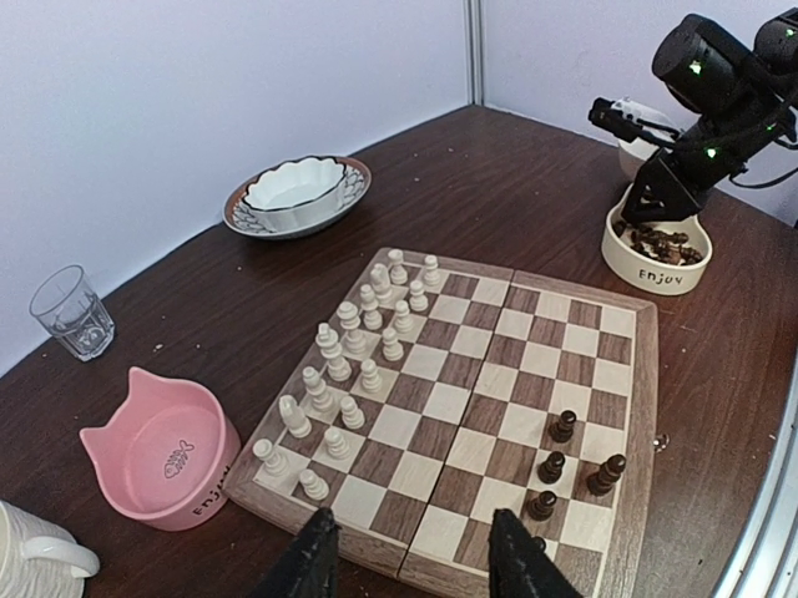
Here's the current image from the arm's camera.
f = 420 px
Q1. Lateral offset, tool tip to the chessboard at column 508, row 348 (cm)?
A1. Seen from the wrist camera, the chessboard is offset from the fingertips by 7.5 cm right.

Q2. Are the gripper fingertips closer than 12 cm to the dark pawn at column 602, row 480?
A2. no

Q3. Where does the pink cat-shaped bowl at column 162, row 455 sit laterally compared with the fingertips (cm)?
A3. The lateral shift required before the jaws line up with the pink cat-shaped bowl is 21.4 cm left.

Q4. Estimate the camera's range to the chessboard. (Unit: cm)
A4. Looking through the camera, the chessboard is about 33.2 cm away.

Q5. Report the depth value at the pink cat-shaped bowl. (Unit: cm)
A5. The estimated depth of the pink cat-shaped bowl from the camera is 30.2 cm.

